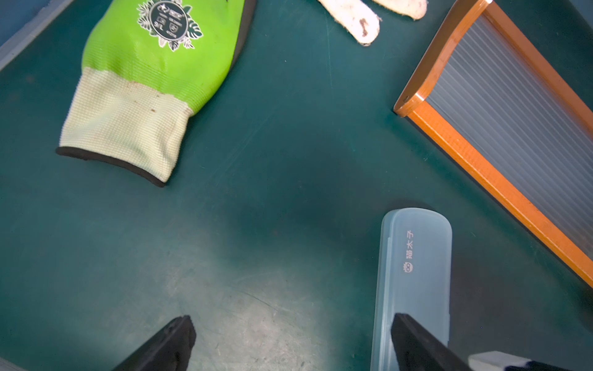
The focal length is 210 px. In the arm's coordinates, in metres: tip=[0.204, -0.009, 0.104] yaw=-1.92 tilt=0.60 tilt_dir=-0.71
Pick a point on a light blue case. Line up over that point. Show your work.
Light blue case: pixel (417, 235)
Where the gripper would land: (268, 270)
Offset right in the image ~ 0.142 m
Offset up in the image ~ 0.027 m
Image right, in the arm's axes = (cos(yaw), sin(yaw)) = (cos(-1.92), sin(-1.92)) = (-0.342, -0.940)
Image up, in the arm's axes = (-sin(yaw), cos(yaw)) = (0.940, -0.342)
Move = offset right * image right + offset up * image up = 0.142 * (-0.342, -0.940) + 0.027 * (0.940, -0.342) = (-0.023, -0.143) m
New position = tip + move = (0.204, -0.009) + (-0.023, -0.143) = (0.181, -0.152) m
Distance to move = sqrt((-0.023)**2 + (-0.143)**2) = 0.145 m
Lined up already (within 0.02 m)? 0.145 >= 0.02, so no
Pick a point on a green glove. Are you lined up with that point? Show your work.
Green glove: pixel (161, 49)
Where the gripper would land: (268, 270)
Offset right in the image ~ -0.089 m
Offset up in the image ~ 0.169 m
Image right, in the arm's axes = (cos(yaw), sin(yaw)) = (cos(-1.92), sin(-1.92)) = (-0.342, -0.940)
Image up, in the arm's axes = (-sin(yaw), cos(yaw)) = (0.940, -0.342)
Move = offset right * image right + offset up * image up = -0.089 * (-0.342, -0.940) + 0.169 * (0.940, -0.342) = (0.189, 0.026) m
New position = tip + move = (0.204, -0.009) + (0.189, 0.026) = (0.393, 0.017) m
Distance to move = sqrt(0.189**2 + 0.026**2) = 0.191 m
Lined up (within 0.02 m)? 0.191 >= 0.02, so no
